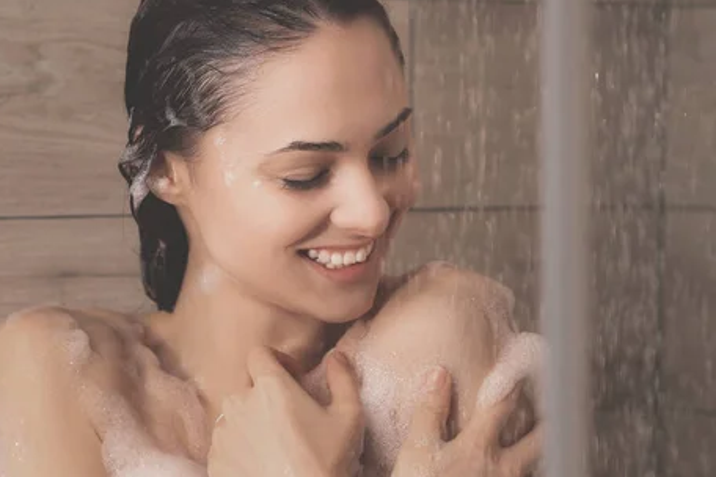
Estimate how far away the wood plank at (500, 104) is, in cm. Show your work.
Opposite edges: (414, 103), (663, 103)
Real size ≈ 19.5 cm
Apparent size = 663 − 414 = 249 px
Focal length ≈ 2470 px
Depth = focal length × real size / apparent size = 2470 × 19.5 / 249 = 193.4 cm
